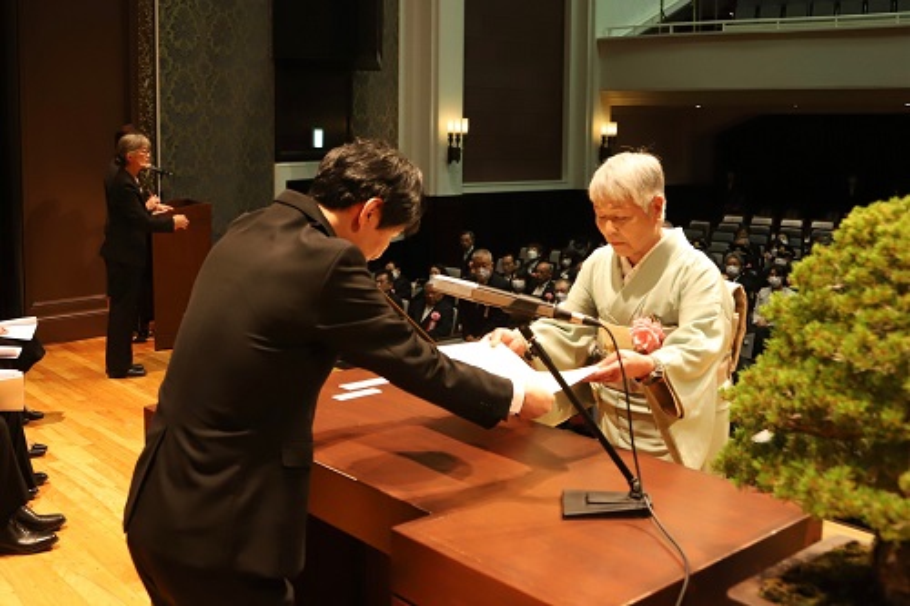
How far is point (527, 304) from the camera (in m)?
2.201
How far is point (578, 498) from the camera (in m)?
2.168
